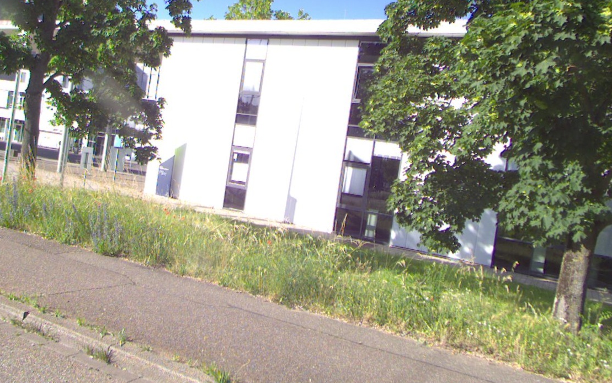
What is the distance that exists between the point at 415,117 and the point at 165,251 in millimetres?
4624

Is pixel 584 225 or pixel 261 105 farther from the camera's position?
pixel 261 105

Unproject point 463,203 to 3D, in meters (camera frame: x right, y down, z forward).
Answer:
(2.77, 0.19, 10.14)

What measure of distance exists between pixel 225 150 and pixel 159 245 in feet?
56.9

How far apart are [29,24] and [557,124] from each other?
12.0m

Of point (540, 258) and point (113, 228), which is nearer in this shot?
point (113, 228)

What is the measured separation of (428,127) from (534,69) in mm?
3873

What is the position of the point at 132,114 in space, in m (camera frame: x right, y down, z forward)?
(-4.71, -2.02, 14.25)

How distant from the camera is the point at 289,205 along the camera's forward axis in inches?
920

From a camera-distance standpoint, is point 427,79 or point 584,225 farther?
point 427,79

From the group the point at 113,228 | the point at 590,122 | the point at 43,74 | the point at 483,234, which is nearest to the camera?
the point at 590,122

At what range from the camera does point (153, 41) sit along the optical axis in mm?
12020

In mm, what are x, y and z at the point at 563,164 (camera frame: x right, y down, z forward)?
(2960, -304, 6765)

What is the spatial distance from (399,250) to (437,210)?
37.4 feet

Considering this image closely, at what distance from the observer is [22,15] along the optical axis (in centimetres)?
1292

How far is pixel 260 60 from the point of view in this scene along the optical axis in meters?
24.1

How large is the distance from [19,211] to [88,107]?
20.7ft

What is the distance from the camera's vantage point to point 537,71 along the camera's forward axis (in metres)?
5.24

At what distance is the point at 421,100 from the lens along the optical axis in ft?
31.5

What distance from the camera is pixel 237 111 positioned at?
2453 cm

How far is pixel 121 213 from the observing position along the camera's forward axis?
8416 mm

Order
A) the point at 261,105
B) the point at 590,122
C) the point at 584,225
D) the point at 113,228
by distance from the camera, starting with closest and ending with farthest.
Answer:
1. the point at 590,122
2. the point at 584,225
3. the point at 113,228
4. the point at 261,105

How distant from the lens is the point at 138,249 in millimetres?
7526
